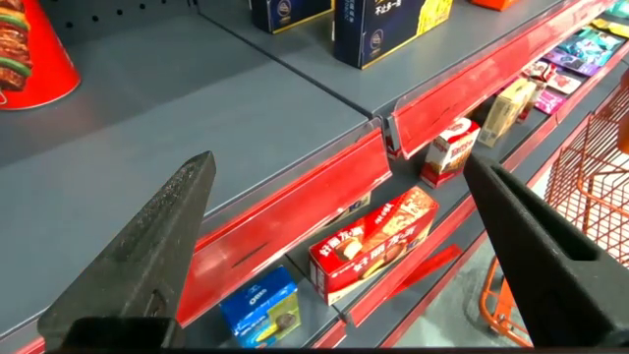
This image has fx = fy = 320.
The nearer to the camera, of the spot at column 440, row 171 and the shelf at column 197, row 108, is the shelf at column 197, row 108.
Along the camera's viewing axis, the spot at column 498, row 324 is 35 inches out.
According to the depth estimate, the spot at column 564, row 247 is 3 inches from the camera.
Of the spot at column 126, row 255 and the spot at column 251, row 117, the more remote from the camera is the spot at column 251, row 117.
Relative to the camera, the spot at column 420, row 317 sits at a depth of 39 inches.
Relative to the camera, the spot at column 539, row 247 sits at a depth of 3 inches.
